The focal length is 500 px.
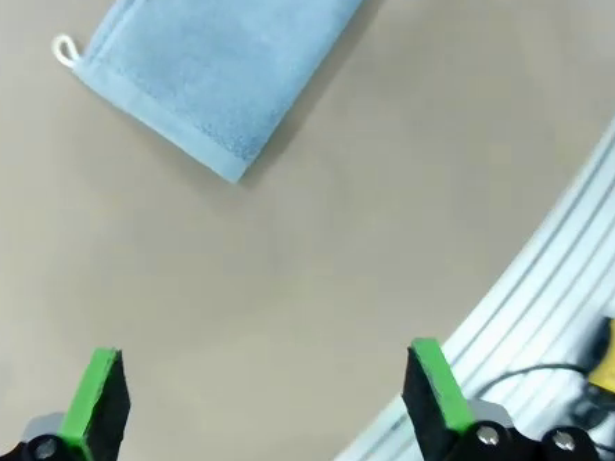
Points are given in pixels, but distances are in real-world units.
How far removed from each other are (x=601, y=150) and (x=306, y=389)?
42.4 cm

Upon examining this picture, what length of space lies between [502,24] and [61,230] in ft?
1.35

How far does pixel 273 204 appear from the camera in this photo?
15.54 inches

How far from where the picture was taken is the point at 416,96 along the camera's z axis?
380 mm

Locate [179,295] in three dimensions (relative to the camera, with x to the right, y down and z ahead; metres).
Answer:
(-0.106, 0.055, 0.408)

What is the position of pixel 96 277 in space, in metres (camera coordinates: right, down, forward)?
(-0.182, 0.042, 0.408)

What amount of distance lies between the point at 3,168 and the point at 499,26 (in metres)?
0.45

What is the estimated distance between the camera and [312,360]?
0.41 metres

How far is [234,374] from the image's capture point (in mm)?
416

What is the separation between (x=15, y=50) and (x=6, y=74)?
0.02 meters

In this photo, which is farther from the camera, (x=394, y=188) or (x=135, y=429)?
(x=135, y=429)

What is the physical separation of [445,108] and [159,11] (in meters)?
0.24

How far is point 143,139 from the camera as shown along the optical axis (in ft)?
1.28

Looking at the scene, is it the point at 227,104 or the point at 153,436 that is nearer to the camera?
the point at 227,104

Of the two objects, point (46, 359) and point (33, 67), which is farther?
point (46, 359)

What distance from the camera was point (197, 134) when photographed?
38.8 centimetres

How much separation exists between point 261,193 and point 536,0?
285 mm

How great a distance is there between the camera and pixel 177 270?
0.41 m

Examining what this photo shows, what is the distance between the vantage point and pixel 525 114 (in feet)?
1.24

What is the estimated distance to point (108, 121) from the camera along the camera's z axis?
389 millimetres

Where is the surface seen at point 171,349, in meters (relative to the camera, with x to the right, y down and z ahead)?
(-0.116, 0.103, 0.415)
